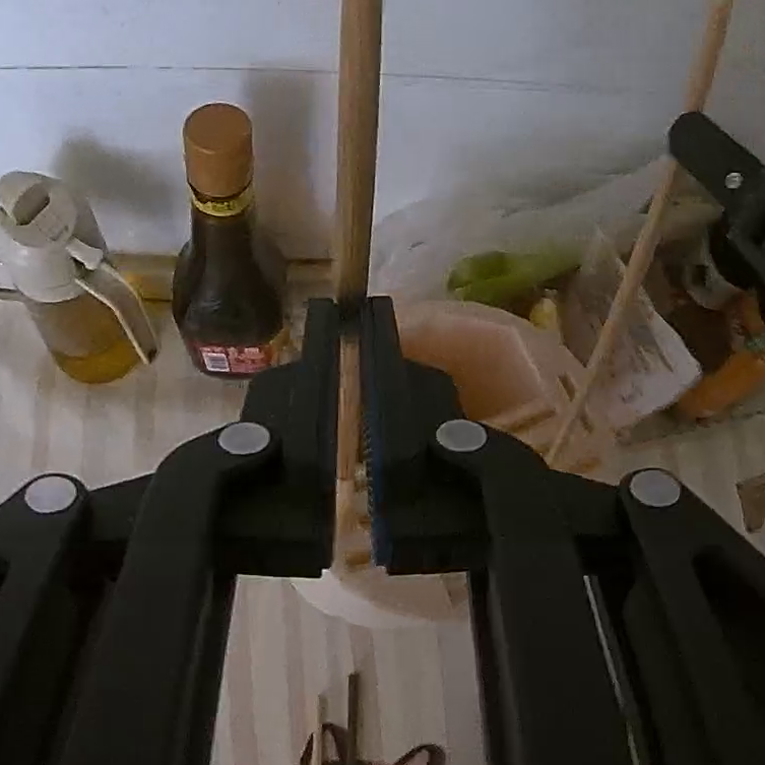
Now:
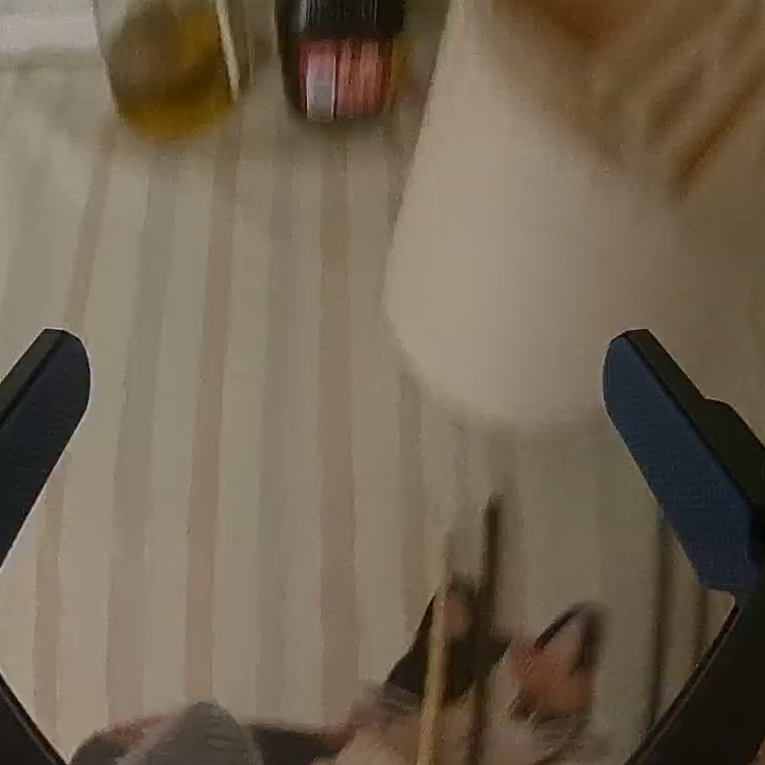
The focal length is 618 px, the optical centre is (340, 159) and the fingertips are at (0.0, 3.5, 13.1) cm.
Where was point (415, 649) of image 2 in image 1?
out of view
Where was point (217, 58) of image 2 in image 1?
[126, 344]
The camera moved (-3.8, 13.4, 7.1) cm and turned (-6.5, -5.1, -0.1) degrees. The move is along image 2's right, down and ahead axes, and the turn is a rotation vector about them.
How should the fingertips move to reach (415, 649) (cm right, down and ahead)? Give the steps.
In image 1: out of view, so can't triangulate
Estimated depth ≈ 22.9 cm
Right of the camera ≈ 3.6 cm
Down from the camera ≈ 23.7 cm
Offset = (right, down, depth) − fingertips = (3.6, 23.7, 22.9) − (0.0, 3.5, 13.1) = (3.6, 20.2, 9.8) cm
Would the fingertips close on that exact spot? no
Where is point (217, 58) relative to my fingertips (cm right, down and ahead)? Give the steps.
In image 1: (126, 344)
Lens distortion: large, but it has little effect on this depth
With the camera's turn undone = (126, 344) rotated by (6.5, 5.1, 0.1) degrees = (190, 266)
Shift in y = 266 − 58 = 208 px
Pixels from centre = 266 − 159 = 107 px
Depth = (focal length × move down − pixels from centre × move ahead) ÷ shift = (618 × 13.4 − 107 × 7.1) ÷ 208 = (8281.2 − 759.7) ÷ 208 = 7521.5 ÷ 208 = 36.2 cm
Right of the camera ≈ -7.3 cm
Down from the camera ≈ -6.1 cm
Offset = (right, down, depth) − fingertips = (-7.3, -6.1, 36.2) − (0.0, 3.5, 13.1) = (-7.3, -9.6, 23.1) cm
Would the fingertips close on that exact spot? no
